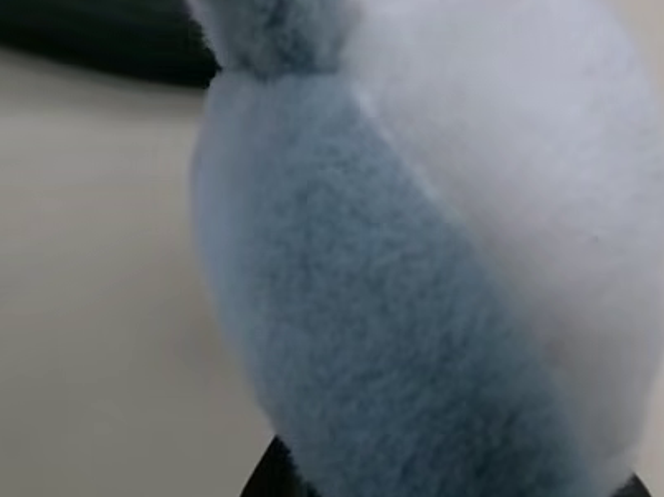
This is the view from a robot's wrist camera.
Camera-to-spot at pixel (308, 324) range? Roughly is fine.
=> Maybe 56 mm.
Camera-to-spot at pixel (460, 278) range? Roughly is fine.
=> Maybe 54 mm.
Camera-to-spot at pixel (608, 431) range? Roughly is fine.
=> Maybe 66 mm.
